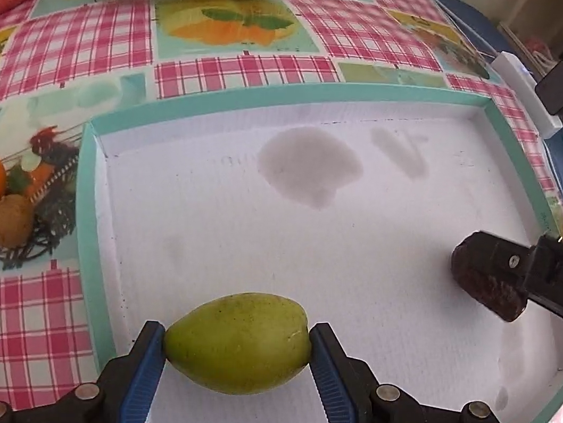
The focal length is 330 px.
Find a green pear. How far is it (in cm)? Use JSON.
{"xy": [239, 341], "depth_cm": 9.9}
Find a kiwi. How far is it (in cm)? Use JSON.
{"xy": [10, 220], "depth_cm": 12.7}
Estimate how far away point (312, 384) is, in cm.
13.5
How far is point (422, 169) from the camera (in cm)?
18.3
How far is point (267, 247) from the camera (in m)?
0.154
